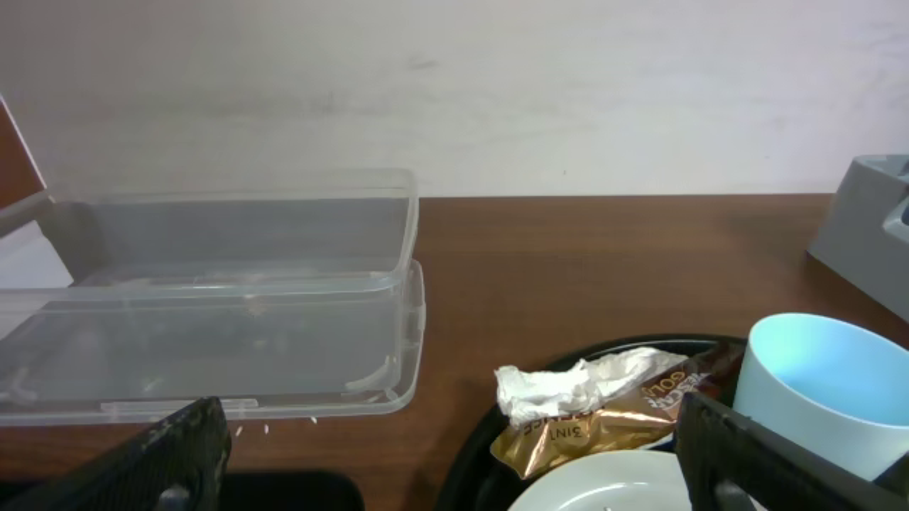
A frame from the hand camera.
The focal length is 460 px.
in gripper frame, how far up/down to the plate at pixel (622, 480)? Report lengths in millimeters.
In the gripper's own frame, the vertical correction needed to align with the plate at pixel (622, 480) is 149 millimeters down.
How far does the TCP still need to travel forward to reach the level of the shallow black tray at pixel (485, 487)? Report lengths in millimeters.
100 millimeters forward.
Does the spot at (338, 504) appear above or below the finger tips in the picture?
The spot at (338, 504) appears below the finger tips in the picture.
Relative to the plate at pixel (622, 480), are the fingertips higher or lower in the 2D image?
In the 2D image, the fingertips appear higher than the plate at pixel (622, 480).
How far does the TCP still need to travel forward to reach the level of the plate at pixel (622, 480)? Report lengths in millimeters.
101 millimeters forward.
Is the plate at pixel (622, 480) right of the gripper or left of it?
right
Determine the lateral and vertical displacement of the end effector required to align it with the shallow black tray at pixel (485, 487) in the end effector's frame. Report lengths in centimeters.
The gripper should go 1.7 centimeters right and 15.3 centimeters down.
